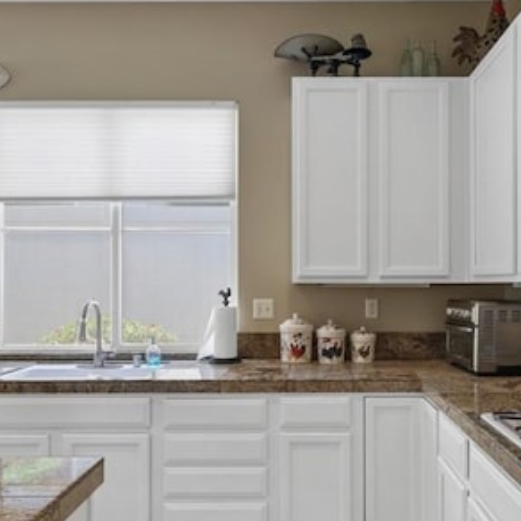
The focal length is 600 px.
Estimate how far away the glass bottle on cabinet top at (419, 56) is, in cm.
311.5
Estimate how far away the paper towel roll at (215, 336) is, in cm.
310.4
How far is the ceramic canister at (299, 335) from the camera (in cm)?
316.0
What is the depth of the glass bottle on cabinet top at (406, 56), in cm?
312.7
